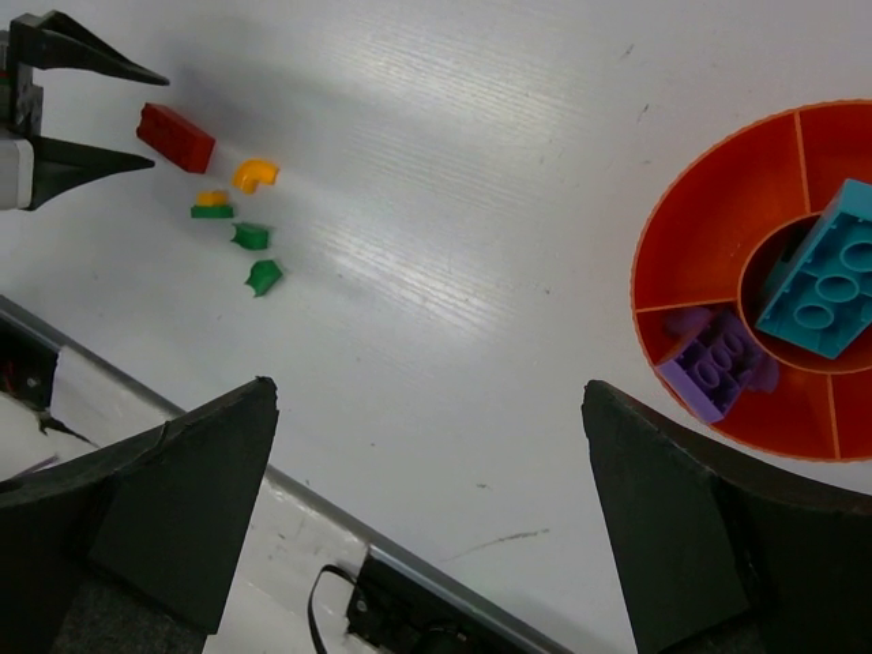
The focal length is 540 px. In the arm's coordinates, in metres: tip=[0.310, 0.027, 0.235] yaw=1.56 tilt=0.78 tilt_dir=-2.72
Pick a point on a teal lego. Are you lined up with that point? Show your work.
Teal lego: pixel (824, 279)
Spot straight below the gripper: (574, 293)
Error right in the image ≈ 0.113 m
Error up in the image ≈ 0.024 m
Image right, in the arm's axes = (cos(yaw), sin(yaw)) = (cos(1.56), sin(1.56)) = (0.011, 1.000)
Image up, in the arm's axes = (-sin(yaw), cos(yaw)) = (-1.000, 0.011)
Move = error right × image right + error up × image up = 0.113 × (0.011, 1.000) + 0.024 × (-1.000, 0.011) = (-0.023, 0.113) m
New position = tip + move = (0.310, 0.027) + (-0.023, 0.113) = (0.287, 0.140) m
Distance to move = √((-0.023)² + 0.113²) = 0.115 m
Lined up (within 0.02 m)? 0.115 ≥ 0.02, so no
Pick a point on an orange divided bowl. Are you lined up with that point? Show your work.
Orange divided bowl: pixel (681, 232)
Spot straight below the gripper: (574, 293)
Error right in the image ≈ 0.063 m
Error up in the image ≈ 0.041 m
Image right, in the arm's axes = (cos(yaw), sin(yaw)) = (cos(1.56), sin(1.56)) = (0.011, 1.000)
Image up, in the arm's axes = (-sin(yaw), cos(yaw)) = (-1.000, 0.011)
Move = error right × image right + error up × image up = 0.063 × (0.011, 1.000) + 0.041 × (-1.000, 0.011) = (-0.040, 0.063) m
New position = tip + move = (0.310, 0.027) + (-0.040, 0.063) = (0.270, 0.090) m
Distance to move = √((-0.040)² + 0.063²) = 0.075 m
Lined up (within 0.02 m)? 0.075 ≥ 0.02, so no
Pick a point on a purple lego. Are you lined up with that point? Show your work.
Purple lego: pixel (715, 368)
Spot straight below the gripper: (574, 293)
Error right in the image ≈ 0.080 m
Error up in the image ≈ -0.018 m
Image right, in the arm's axes = (cos(yaw), sin(yaw)) = (cos(1.56), sin(1.56)) = (0.011, 1.000)
Image up, in the arm's axes = (-sin(yaw), cos(yaw)) = (-1.000, 0.011)
Move = error right × image right + error up × image up = 0.080 × (0.011, 1.000) + (-0.018) × (-1.000, 0.011) = (0.019, 0.080) m
New position = tip + move = (0.310, 0.027) + (0.019, 0.080) = (0.329, 0.107) m
Distance to move = √(0.019² + 0.080²) = 0.082 m
Lined up (within 0.02 m)? 0.082 ≥ 0.02, so no
